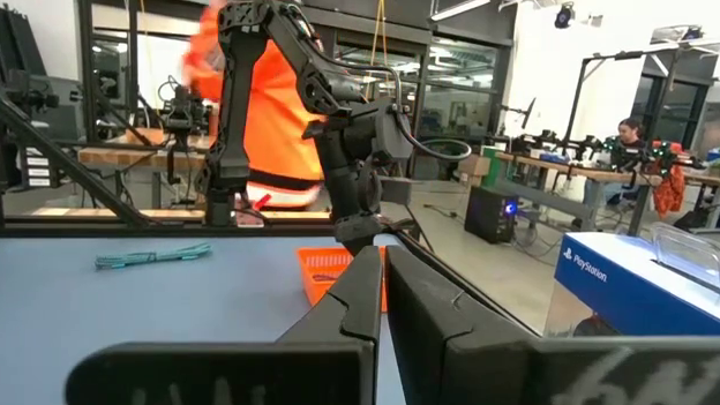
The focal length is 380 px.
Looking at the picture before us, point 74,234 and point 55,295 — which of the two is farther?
point 74,234

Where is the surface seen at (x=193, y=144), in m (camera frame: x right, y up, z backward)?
(-0.757, 0.262, -1.717)

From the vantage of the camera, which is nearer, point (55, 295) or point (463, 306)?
point (463, 306)

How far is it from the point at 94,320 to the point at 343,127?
0.358 meters

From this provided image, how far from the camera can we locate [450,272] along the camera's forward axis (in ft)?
2.043

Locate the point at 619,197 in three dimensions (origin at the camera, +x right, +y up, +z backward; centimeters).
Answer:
(212.5, 3.8, -313.4)

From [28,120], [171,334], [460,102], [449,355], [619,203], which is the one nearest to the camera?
[449,355]

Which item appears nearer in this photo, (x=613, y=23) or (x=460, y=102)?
(x=613, y=23)

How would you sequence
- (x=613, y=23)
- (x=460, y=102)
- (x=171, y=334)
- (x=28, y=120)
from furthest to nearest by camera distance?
(x=460, y=102)
(x=613, y=23)
(x=28, y=120)
(x=171, y=334)

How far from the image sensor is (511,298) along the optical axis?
2.349 meters

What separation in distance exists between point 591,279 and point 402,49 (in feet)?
15.466

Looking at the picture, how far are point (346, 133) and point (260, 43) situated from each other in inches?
11.06

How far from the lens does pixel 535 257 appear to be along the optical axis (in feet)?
10.197

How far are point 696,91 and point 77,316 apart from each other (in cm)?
556.3

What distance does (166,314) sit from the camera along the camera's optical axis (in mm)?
446

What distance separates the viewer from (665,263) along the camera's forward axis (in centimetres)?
24.0

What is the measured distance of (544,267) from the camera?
2.921 metres

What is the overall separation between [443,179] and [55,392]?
5.383 metres

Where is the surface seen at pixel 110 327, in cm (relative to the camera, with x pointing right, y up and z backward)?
(-27.4, -13.7, -41.2)

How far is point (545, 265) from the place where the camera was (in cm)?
295.2

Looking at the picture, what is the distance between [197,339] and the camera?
0.406 metres

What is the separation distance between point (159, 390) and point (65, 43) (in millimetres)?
4626

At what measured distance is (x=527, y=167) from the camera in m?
3.668
